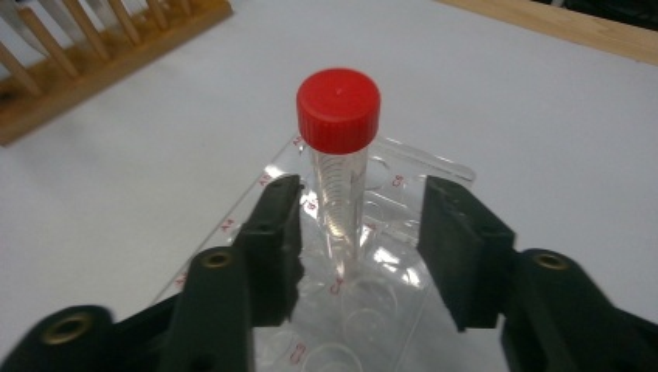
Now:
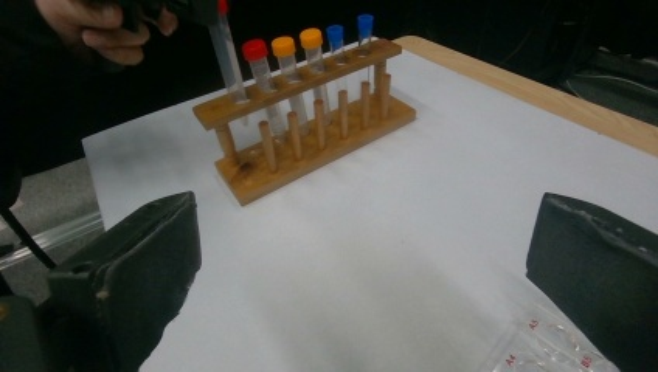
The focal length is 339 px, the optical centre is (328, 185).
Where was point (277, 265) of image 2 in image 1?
[44, 204]
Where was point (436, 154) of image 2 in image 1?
[253, 46]
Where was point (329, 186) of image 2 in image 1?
[122, 103]
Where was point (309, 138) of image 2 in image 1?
[94, 52]
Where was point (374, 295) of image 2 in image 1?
[163, 208]
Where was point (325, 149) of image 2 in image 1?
[113, 60]
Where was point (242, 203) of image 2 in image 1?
[3, 143]
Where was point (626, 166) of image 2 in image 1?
[445, 26]
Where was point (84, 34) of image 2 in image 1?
out of view
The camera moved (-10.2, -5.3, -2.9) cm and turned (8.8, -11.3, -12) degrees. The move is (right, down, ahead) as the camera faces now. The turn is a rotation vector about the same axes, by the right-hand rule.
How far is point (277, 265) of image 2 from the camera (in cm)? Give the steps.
Match in image 1: (44, 204)
Lens distortion: small
With the camera's turn undone = (44, 204) rotated by (-8.8, 11.3, 12) degrees = (138, 205)
Parallax in x = 138 - 277 = -139 px
Pixels from centre = 138 - 328 = -190 px
Depth = (focal length * move right - pixels from centre * move ahead) / parallax = (339 * (-10.2) - (-190) * (-2.9)) / (-139) = (-3457.8 - 551) / (-139) = -4008.8 / (-139) = 28.8 cm
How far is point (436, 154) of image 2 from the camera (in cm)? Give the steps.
Match in image 1: (253, 46)
Lens distortion: small
With the camera's turn undone = (253, 46) rotated by (-8.8, 11.3, 12) degrees = (346, 100)
Parallax in x = 346 - 436 = -90 px
Pixels from centre = 346 - 328 = 18 px
Depth = (focal length * move right - pixels from centre * move ahead) / parallax = (339 * (-10.2) - 18 * (-2.9)) / (-90) = (-3457.8 - (-52.2)) / (-90) = -3405.6 / (-90) = 37.8 cm
